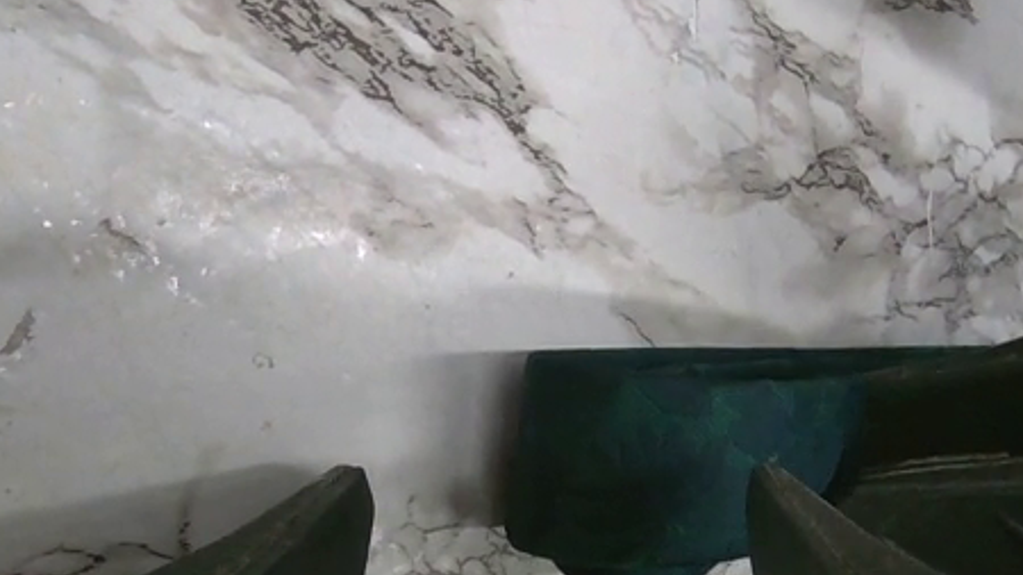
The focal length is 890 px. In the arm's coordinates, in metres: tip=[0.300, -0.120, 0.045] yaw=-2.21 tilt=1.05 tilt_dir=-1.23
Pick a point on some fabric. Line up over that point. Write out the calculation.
Fabric: at (644, 442)
Spot straight below the gripper: (446, 463)
Error right in the image ≈ 0.017 m
Error up in the image ≈ 0.007 m
Image right, in the arm's axes = (cos(yaw), sin(yaw)) = (cos(-2.21), sin(-2.21)) = (-0.597, -0.803)
Image up, in the arm's axes = (-sin(yaw), cos(yaw)) = (0.803, -0.597)
Move = error right * image right + error up * image up = 0.017 * (-0.597, -0.803) + 0.007 * (0.803, -0.597) = (-0.005, -0.018) m
Target = tip + move = (0.300, -0.120) + (-0.005, -0.018) = (0.295, -0.138) m
Length of the move = sqrt((-0.005)^2 + (-0.018)^2) = 0.019 m
Lined up already (within 0.02 m)? 0.019 < 0.02, so yes
